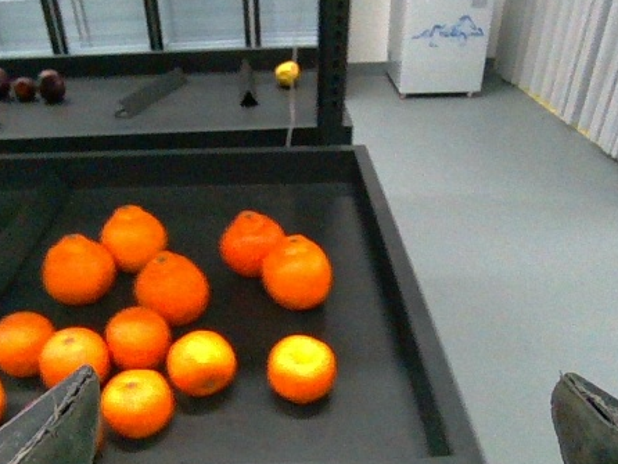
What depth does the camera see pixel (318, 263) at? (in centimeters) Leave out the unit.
71.6
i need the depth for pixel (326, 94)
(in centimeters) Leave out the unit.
106.3
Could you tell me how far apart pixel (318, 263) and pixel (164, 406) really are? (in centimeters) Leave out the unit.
26.9
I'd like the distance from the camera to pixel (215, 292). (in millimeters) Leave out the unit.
766
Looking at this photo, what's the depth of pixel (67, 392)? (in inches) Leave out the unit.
3.4
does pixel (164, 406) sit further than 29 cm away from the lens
yes
